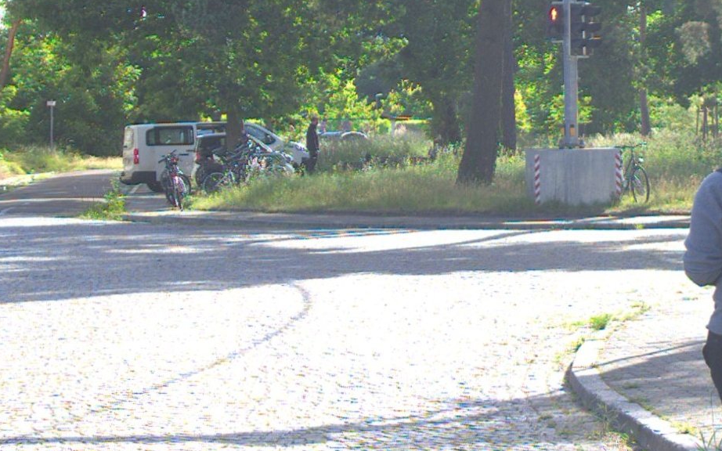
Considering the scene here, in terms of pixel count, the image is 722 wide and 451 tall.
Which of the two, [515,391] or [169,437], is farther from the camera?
[515,391]

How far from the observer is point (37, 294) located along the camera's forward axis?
25703mm

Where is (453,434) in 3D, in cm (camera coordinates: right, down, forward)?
(48, 107, 1392)

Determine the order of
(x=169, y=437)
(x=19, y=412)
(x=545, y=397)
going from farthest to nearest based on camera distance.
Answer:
(x=545, y=397), (x=19, y=412), (x=169, y=437)

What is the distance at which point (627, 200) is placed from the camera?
43.8 m

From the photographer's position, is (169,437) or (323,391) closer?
(169,437)

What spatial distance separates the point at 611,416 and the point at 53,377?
157 inches

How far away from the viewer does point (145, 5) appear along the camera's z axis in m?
62.6

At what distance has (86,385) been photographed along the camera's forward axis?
1642cm

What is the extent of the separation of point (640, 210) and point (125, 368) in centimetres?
2643

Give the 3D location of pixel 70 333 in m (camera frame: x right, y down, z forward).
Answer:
(-2.22, 0.82, 20.56)

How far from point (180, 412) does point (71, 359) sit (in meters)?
3.44

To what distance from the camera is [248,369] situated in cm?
1740

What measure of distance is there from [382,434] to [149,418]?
4.58ft

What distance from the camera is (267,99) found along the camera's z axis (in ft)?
209

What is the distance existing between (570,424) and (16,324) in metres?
7.98

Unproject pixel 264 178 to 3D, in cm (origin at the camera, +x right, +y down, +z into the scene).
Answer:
(-203, -98, 5653)

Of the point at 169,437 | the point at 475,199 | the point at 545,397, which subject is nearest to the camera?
the point at 169,437

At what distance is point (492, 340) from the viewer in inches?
785

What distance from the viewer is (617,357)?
692 inches

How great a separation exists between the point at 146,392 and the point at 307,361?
8.26 ft

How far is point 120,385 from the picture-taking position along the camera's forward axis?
16.2 metres
